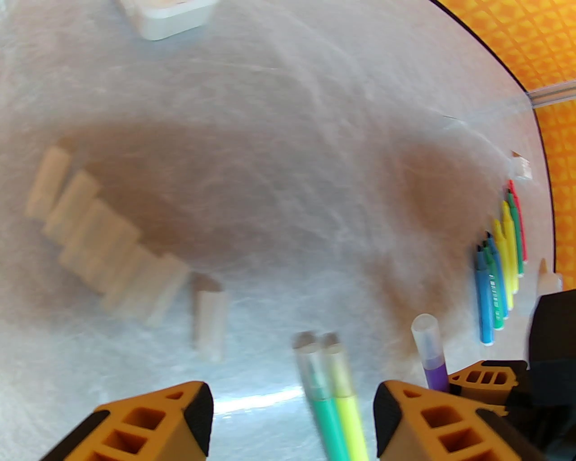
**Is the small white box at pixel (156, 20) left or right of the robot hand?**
Left

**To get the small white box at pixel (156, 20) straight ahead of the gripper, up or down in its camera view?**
Up

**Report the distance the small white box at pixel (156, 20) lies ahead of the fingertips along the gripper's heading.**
4.2 inches

